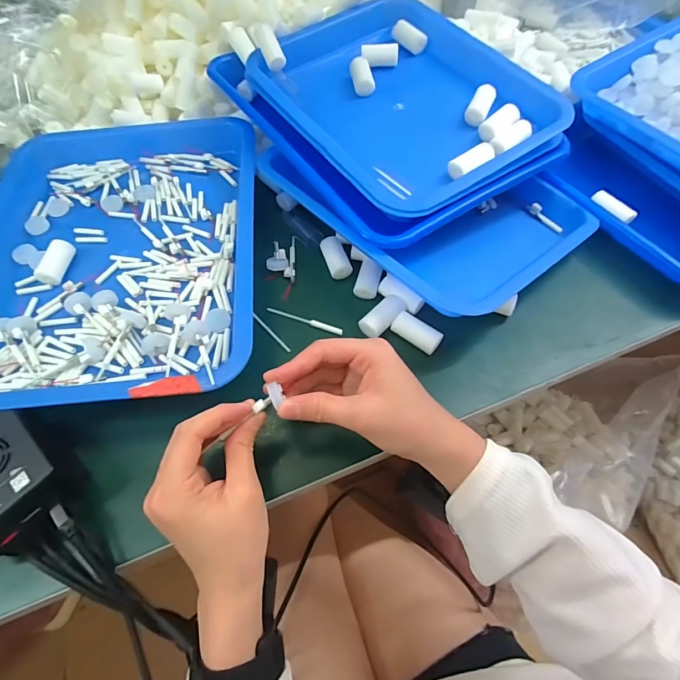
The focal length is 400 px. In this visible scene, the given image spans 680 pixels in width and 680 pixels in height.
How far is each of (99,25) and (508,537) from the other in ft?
2.223

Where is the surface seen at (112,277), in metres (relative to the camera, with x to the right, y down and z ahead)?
(-0.211, -0.058, 0.360)

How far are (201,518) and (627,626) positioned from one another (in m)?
0.256

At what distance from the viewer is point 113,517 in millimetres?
287

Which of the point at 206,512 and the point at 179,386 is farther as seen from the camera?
the point at 179,386

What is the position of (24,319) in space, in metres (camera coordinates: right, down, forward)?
(-0.270, -0.017, 0.330)

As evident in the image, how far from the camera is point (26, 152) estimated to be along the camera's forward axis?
0.414m

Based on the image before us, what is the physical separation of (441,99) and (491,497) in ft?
1.266

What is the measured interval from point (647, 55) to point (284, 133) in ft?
1.343

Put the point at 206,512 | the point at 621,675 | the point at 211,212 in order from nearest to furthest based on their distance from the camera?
1. the point at 206,512
2. the point at 621,675
3. the point at 211,212

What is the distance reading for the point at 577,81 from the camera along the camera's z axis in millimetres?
446

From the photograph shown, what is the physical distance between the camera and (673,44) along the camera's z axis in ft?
1.476

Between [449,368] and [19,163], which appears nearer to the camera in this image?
[449,368]

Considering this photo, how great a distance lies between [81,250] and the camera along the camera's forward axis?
0.376 m

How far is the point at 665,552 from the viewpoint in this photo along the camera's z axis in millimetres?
907

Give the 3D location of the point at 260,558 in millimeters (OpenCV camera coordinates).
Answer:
(-50, 136, 248)

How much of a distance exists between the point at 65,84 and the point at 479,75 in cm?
49.3

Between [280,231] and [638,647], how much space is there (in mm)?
410

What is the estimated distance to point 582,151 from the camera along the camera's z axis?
0.467m

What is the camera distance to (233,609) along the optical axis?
0.231 m

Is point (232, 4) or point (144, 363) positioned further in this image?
point (232, 4)

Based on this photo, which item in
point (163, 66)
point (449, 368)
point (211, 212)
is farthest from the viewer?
point (163, 66)

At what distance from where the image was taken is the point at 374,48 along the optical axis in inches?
17.05
